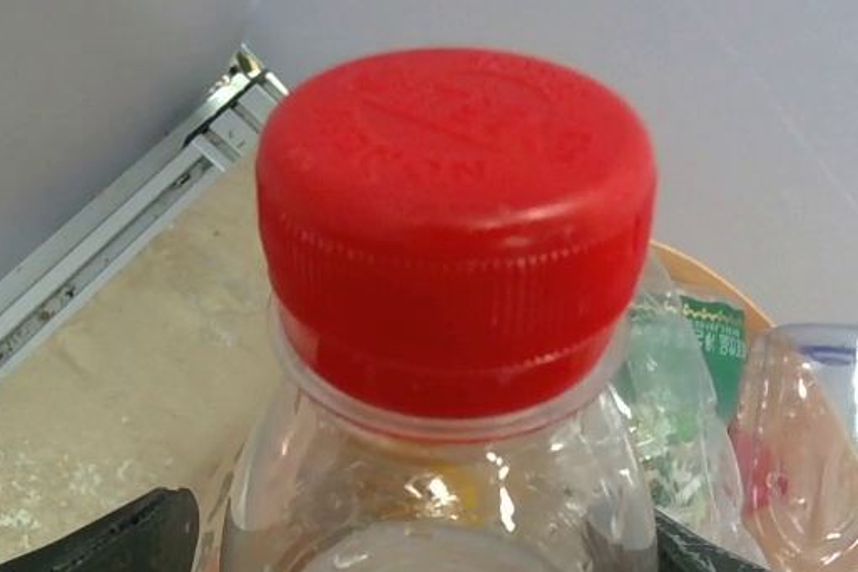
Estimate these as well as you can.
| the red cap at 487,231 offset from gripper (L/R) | 13 millimetres right |
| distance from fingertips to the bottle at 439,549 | 48 millimetres |
